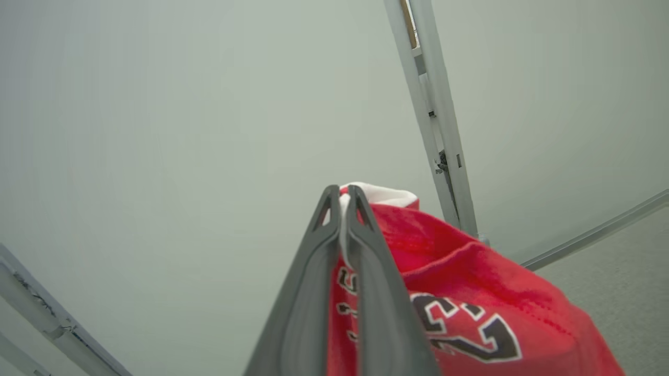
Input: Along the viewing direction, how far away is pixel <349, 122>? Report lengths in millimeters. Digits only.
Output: 555
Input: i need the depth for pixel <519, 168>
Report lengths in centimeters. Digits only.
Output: 62.1
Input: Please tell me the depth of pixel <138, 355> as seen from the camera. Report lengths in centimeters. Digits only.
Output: 68.0
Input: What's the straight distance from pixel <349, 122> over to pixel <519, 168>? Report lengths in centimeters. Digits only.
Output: 44.2
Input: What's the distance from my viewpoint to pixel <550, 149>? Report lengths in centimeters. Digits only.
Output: 61.4
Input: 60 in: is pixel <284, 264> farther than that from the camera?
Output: No
